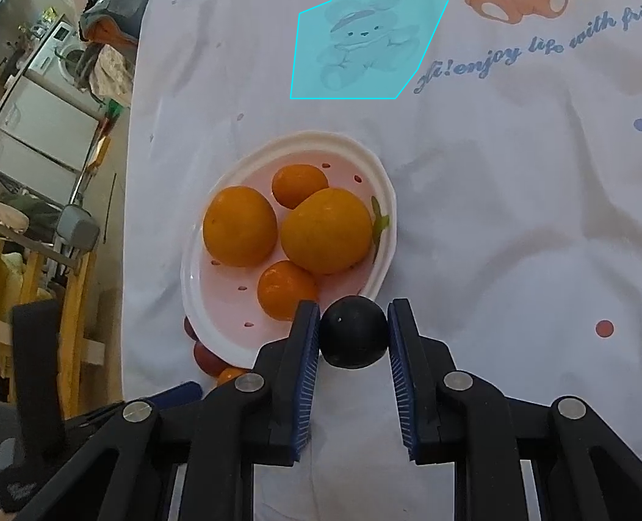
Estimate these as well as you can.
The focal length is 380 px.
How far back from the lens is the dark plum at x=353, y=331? 11.4 cm
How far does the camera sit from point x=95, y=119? 230.3 cm
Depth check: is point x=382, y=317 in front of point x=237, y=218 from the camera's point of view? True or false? true
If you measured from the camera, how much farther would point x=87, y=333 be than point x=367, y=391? 122.5 cm
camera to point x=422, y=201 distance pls 24.5 cm
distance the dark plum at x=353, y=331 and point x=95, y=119 296.3 cm
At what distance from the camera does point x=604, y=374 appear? 14.4 cm
